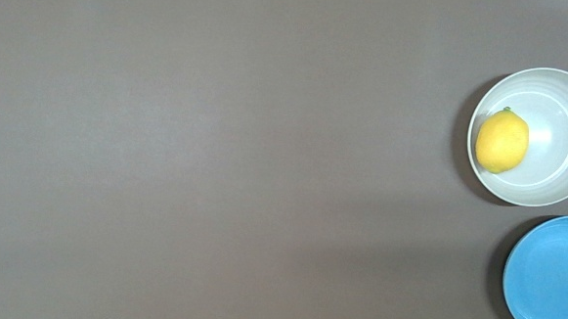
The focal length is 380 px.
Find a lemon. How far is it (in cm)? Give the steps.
Location: (502, 145)
Edges: (481, 125), (522, 158)
Size in pixels = sqrt((522 - 481)^2 + (158 - 125)^2) = 53 px
True size ≈ 6.9 cm
Depth = focal length * true size / size in pixels = 380 * 6.9 / 53 = 49.5 cm
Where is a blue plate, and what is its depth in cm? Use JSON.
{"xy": [536, 267], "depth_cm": 57.5}
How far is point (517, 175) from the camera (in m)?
0.563
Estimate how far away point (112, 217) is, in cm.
59.1
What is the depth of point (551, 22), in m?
0.551
